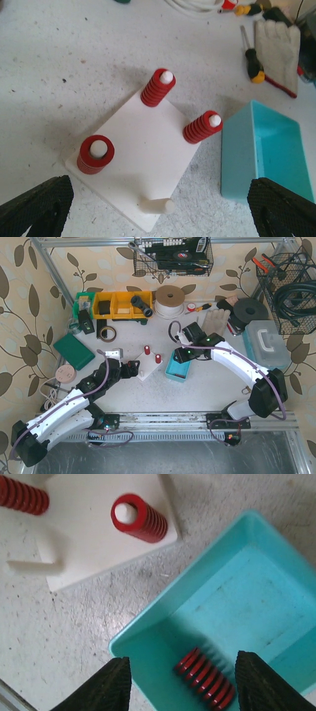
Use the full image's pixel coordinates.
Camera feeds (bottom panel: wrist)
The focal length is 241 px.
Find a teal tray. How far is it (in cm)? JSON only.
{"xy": [277, 597], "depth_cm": 20.7}
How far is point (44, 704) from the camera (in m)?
0.28
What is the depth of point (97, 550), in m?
0.24
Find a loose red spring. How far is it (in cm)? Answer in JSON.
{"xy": [206, 679], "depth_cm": 20.1}
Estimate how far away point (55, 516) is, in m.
0.26
